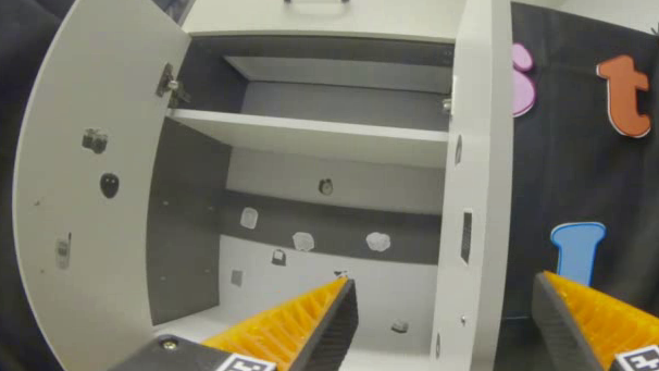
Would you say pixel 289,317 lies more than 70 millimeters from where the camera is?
Yes.
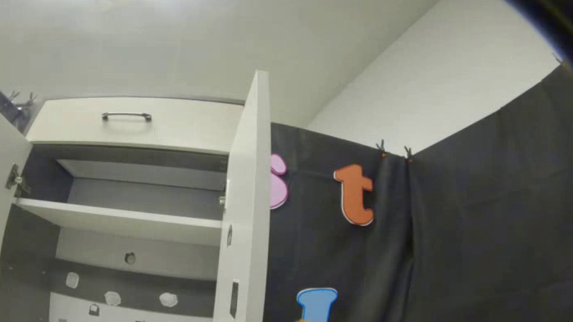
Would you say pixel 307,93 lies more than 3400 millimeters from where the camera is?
No.
